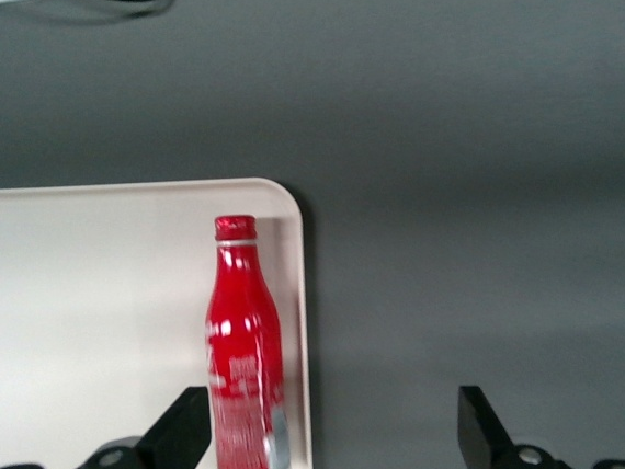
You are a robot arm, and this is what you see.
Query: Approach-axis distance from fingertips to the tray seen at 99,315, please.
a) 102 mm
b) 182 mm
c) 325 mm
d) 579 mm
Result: b)
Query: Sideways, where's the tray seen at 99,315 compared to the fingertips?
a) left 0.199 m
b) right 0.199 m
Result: a)
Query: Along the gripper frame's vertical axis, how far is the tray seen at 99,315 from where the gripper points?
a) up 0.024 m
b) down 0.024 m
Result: b)
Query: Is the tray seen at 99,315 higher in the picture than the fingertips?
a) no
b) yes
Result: b)
